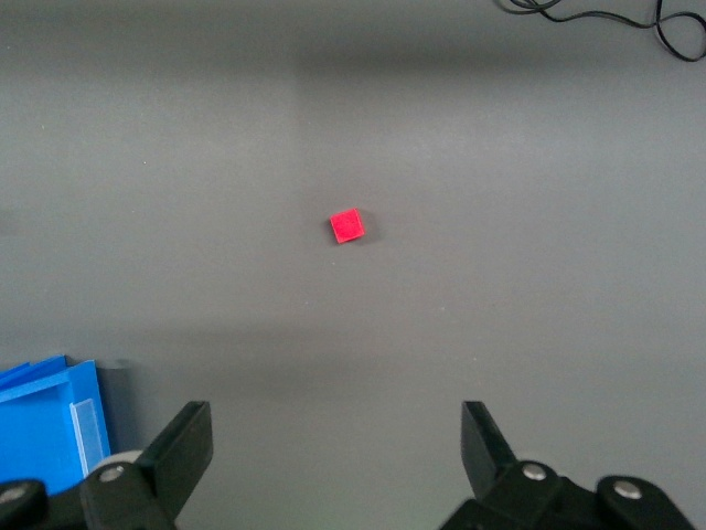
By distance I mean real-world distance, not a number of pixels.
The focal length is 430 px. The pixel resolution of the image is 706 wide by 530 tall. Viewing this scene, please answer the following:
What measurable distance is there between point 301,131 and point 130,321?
1.201 feet

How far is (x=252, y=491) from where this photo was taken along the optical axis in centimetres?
64.5

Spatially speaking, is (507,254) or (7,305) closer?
(507,254)

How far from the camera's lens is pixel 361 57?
55.0 centimetres

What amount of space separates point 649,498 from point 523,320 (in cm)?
52.6

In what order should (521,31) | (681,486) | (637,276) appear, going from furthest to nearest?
1. (681,486)
2. (637,276)
3. (521,31)

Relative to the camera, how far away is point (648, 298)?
577mm

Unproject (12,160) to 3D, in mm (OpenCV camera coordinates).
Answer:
(-479, -148, 591)

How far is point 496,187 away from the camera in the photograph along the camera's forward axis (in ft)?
1.85

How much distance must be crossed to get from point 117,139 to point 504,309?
580mm

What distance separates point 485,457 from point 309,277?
489mm

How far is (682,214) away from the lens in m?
0.56

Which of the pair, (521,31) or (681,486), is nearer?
(521,31)

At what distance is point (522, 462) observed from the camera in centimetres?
11.0

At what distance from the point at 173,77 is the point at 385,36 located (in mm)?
285

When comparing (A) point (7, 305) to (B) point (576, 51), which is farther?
(A) point (7, 305)

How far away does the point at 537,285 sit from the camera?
58.1 cm

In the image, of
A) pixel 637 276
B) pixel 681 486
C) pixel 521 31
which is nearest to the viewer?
pixel 521 31

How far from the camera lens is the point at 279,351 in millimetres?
611

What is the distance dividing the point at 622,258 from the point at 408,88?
1.199 ft

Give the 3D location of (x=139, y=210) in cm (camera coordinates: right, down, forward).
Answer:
(-30.1, -7.9, 59.2)

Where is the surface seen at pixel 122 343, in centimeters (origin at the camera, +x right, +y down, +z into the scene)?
(-34.1, 11.3, 62.0)

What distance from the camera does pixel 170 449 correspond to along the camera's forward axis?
4.71 inches
